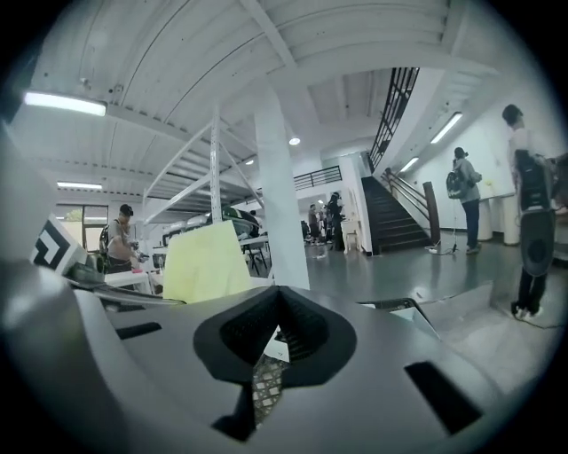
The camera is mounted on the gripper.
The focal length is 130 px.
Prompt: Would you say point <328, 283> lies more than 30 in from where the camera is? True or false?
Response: True.

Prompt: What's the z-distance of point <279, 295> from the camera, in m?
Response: About 0.095 m.

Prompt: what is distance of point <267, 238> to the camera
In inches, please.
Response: Point <267, 238> sits about 44.1 in away.

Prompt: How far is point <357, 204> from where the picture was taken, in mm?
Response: It's 2839 mm away.

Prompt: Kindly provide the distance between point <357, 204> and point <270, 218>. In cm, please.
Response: approx 258.7 cm

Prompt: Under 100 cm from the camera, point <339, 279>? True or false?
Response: False.

